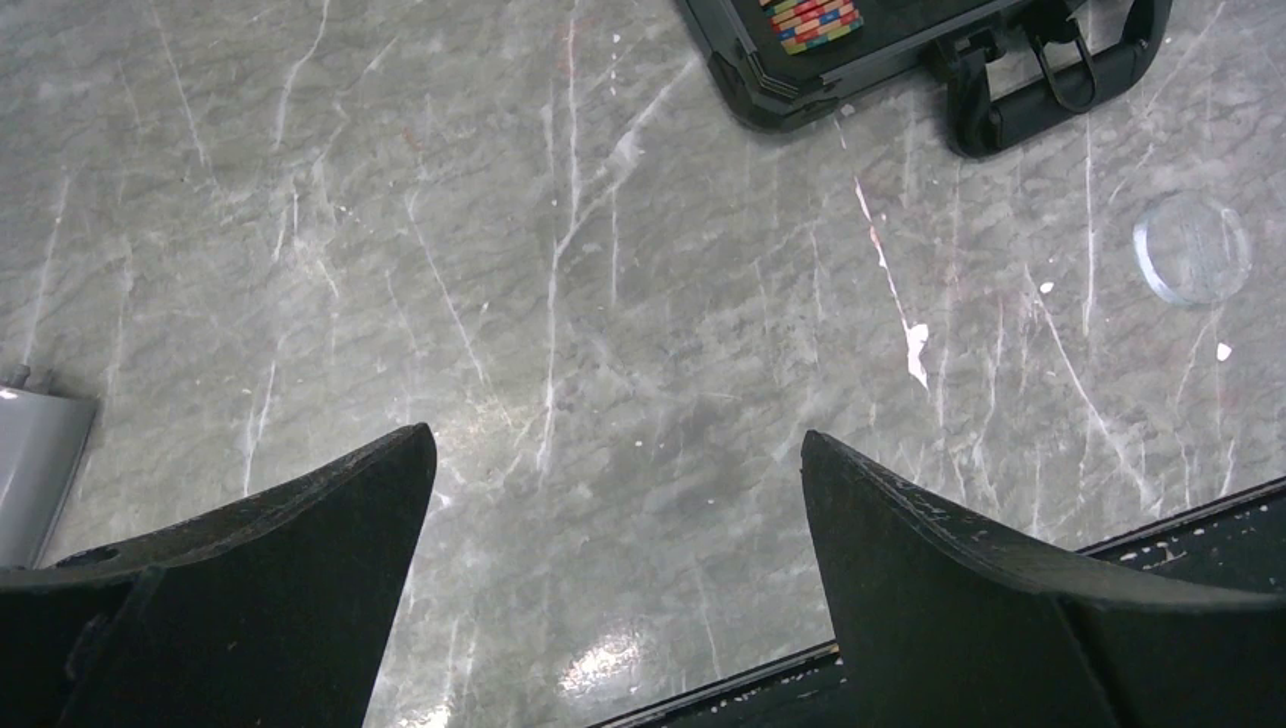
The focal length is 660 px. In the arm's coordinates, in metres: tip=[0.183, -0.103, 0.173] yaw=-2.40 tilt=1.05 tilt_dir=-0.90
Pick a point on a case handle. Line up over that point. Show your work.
Case handle: at (994, 125)
Spot straight below the gripper: (584, 457)
Gap right in the picture ≈ 0.203 m
Gap up in the picture ≈ 0.170 m
Picture right, in the arm's axes = (cos(yaw), sin(yaw)) = (cos(-2.40), sin(-2.40)) = (-0.737, -0.675)
Picture up, in the arm's axes = (-sin(yaw), cos(yaw)) = (0.675, -0.737)
Move = gap right · picture right + gap up · picture up = 0.203 · (-0.737, -0.675) + 0.170 · (0.675, -0.737) = (-0.035, -0.262) m
Target = tip + move = (0.183, -0.103) + (-0.035, -0.262) = (0.148, -0.365) m
Length of the move = √((-0.035)² + (-0.262)²) = 0.264 m
Lined up before the move (within 0.02 m)? 0.264 ≥ 0.02, so no
